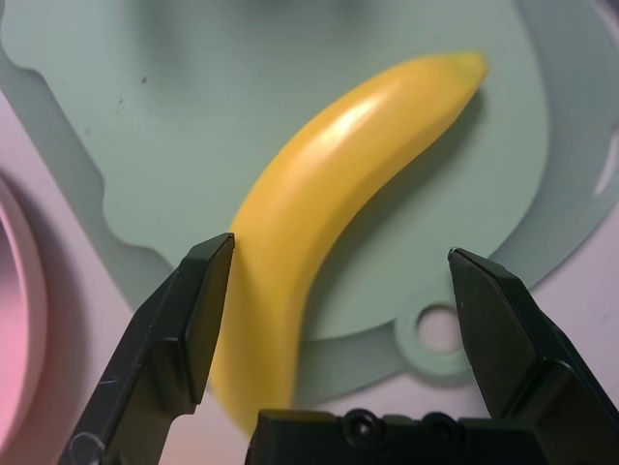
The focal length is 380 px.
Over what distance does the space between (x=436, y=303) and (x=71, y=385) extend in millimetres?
170

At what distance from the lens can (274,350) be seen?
0.14 metres

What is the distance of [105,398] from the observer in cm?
6.5

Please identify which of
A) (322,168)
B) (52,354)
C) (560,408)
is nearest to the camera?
(560,408)

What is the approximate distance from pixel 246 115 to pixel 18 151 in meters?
0.12

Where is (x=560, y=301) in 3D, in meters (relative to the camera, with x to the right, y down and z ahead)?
(0.090, 0.024, 0.135)

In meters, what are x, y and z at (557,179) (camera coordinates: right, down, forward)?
(0.090, -0.020, 0.136)

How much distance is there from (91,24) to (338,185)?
14.3cm

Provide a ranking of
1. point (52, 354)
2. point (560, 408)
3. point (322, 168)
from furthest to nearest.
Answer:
point (52, 354) > point (322, 168) > point (560, 408)

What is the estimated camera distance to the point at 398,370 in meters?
0.15

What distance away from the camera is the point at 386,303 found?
14.6 centimetres

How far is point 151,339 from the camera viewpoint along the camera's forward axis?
0.08 m

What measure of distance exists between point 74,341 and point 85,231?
0.05 metres

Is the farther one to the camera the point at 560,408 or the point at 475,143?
the point at 475,143

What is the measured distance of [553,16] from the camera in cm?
13.6

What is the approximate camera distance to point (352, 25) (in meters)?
0.15

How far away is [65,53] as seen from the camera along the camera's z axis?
17.6cm

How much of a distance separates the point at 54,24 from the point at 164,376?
183mm

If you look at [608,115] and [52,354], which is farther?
[52,354]

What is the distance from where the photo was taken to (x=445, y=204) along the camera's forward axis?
14.2cm

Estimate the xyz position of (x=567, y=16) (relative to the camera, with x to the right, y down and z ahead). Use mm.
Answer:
(93, -78, 135)

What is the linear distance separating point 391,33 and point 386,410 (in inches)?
5.79
